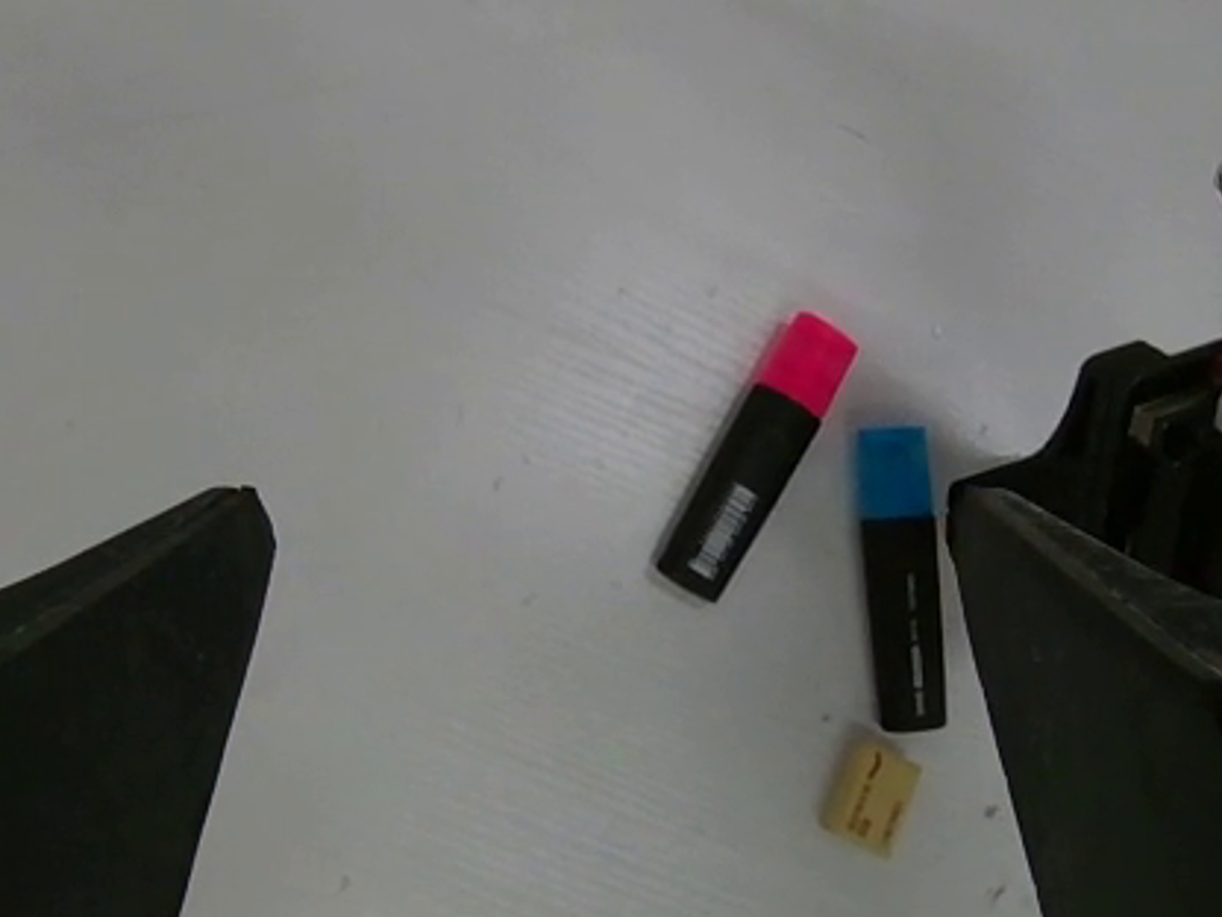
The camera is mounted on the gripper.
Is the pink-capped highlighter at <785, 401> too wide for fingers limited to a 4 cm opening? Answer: No.
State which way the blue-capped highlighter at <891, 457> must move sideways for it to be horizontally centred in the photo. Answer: Left.
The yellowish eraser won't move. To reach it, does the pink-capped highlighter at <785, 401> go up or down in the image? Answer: Down.
